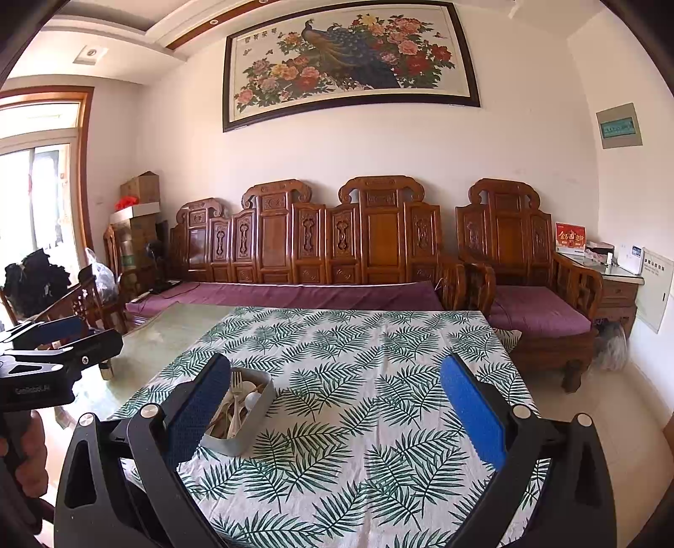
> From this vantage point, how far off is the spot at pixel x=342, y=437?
Approx. 0.42 m.
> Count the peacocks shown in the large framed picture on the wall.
There is one peacock in the picture.
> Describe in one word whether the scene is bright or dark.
Bright
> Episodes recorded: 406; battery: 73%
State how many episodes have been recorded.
406 episodes have been recorded.
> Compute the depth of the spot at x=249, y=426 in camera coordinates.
Approx. 0.41 m.
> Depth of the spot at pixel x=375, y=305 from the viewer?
Approx. 1.23 m.
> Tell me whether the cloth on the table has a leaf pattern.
Yes, it does.
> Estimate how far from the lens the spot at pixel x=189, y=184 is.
Approx. 1.81 m.
